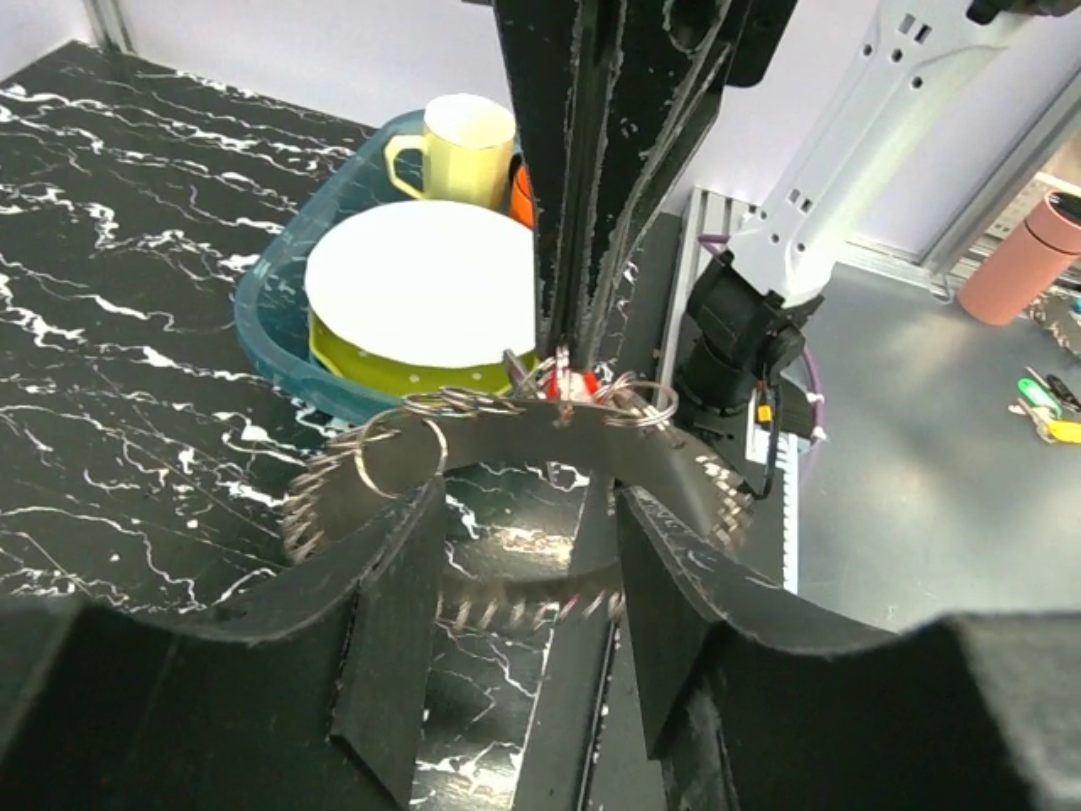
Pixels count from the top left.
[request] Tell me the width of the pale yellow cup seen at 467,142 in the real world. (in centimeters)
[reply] I'd put it at 10.7 centimeters.
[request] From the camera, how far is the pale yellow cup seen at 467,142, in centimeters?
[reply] Its depth is about 57.7 centimeters.
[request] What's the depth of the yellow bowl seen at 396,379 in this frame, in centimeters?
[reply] Roughly 47.5 centimeters from the viewpoint.
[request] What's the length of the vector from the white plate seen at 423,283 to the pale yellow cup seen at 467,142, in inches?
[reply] The distance is about 5.8 inches.
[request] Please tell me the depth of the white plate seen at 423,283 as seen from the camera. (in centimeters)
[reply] Approximately 52.4 centimeters.
